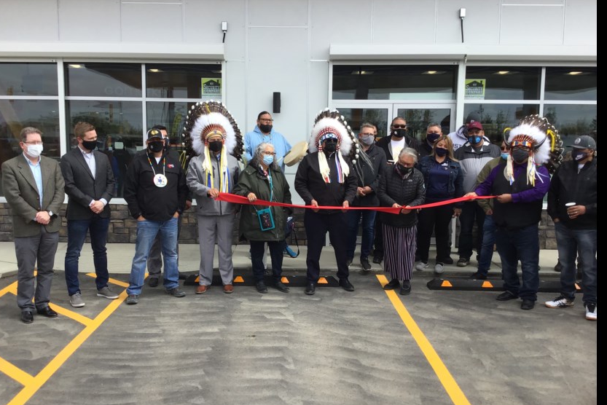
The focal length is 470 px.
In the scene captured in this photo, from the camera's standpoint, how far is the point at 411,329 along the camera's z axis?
17.0ft

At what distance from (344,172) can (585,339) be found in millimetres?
3334

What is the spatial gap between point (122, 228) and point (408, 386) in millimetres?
6698

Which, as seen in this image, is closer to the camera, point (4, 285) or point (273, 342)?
point (273, 342)

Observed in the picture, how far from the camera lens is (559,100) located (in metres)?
9.21

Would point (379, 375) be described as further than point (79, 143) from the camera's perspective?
No

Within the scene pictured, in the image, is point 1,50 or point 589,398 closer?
point 589,398

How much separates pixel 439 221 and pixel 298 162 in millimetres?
2534

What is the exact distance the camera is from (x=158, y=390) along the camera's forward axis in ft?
12.4

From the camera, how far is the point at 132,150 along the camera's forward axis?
9042 mm

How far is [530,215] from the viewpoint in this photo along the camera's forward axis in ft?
19.4

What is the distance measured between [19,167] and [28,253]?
948 millimetres

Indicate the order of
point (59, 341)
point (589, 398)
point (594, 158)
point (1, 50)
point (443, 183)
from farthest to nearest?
1. point (1, 50)
2. point (443, 183)
3. point (594, 158)
4. point (59, 341)
5. point (589, 398)

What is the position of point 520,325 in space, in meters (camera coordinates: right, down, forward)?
(2.44, 1.39, 5.37)

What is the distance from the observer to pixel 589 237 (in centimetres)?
563

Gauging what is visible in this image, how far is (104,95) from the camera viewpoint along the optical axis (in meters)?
8.92

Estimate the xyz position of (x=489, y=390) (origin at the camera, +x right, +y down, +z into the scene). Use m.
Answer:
(1.53, 1.55, 3.93)

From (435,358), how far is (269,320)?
6.06 ft

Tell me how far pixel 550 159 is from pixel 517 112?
333 centimetres

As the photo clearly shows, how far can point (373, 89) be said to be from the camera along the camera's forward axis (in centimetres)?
907

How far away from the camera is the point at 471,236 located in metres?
7.75

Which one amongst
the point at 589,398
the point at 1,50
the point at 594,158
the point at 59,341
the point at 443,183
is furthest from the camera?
the point at 1,50

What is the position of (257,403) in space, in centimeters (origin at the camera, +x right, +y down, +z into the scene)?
(-35, 154, 360)
